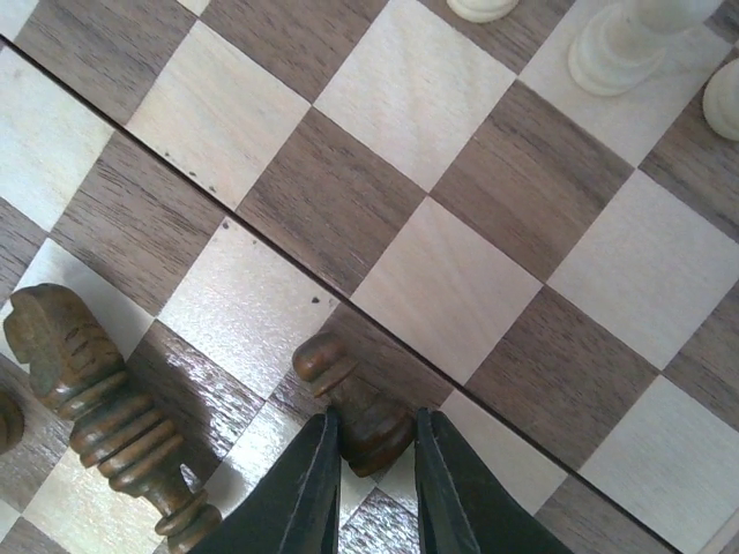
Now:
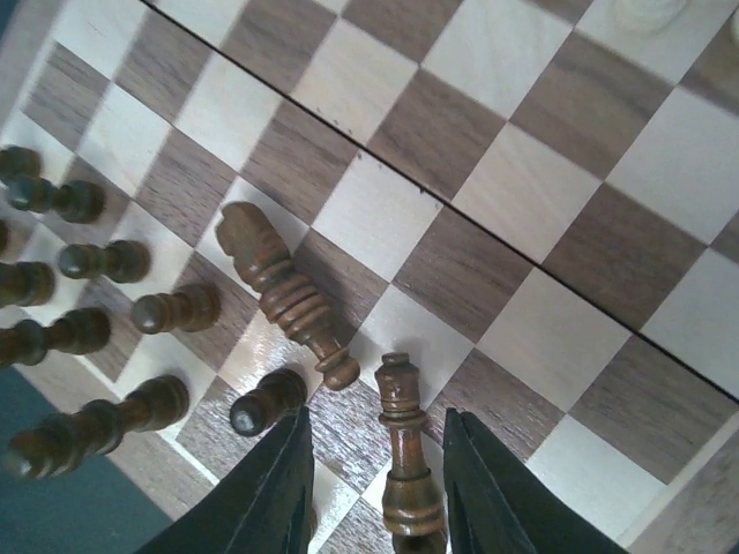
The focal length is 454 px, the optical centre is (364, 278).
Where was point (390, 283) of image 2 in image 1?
[267, 400]
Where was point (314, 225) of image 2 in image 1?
[161, 316]
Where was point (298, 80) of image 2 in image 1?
[137, 105]
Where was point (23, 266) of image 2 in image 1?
out of view
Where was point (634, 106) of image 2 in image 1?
[586, 190]
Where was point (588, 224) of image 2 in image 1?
[523, 338]
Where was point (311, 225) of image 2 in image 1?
[156, 316]
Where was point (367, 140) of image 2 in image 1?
[237, 203]
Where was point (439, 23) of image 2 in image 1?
[340, 48]
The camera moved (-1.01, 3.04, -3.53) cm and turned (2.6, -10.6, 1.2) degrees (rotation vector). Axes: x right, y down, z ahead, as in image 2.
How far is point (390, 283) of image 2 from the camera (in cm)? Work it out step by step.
Same point in image 1: (267, 400)
Lens distortion: small
With the camera's turn undone = (267, 400) rotated by (-2.6, 10.6, -1.2) degrees = (354, 421)
Disparity in y = 421 - 283 = 138 px
Pixels from centre = 421 - 278 = 143 px
Depth = (focal length * move down - pixels from centre * move ahead) / disparity = (454 * 3.04 - 143 * (-3.53)) / 138 = (1380.16 - (-504.79)) / 138 = 1884.95 / 138 = 13.7 cm
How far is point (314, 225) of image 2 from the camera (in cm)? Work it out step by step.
Same point in image 1: (161, 316)
Lens distortion: small
With the camera's turn undone = (161, 316) rotated by (-2.6, 10.6, -1.2) degrees = (255, 337)
Disparity in y = 337 - 225 = 112 px
Pixels from centre = 337 - 278 = 59 px
Depth = (focal length * move down - pixels from centre * move ahead) / disparity = (454 * 3.04 - 59 * (-3.53)) / 112 = (1380.16 - (-208.27)) / 112 = 1588.43 / 112 = 14.2 cm
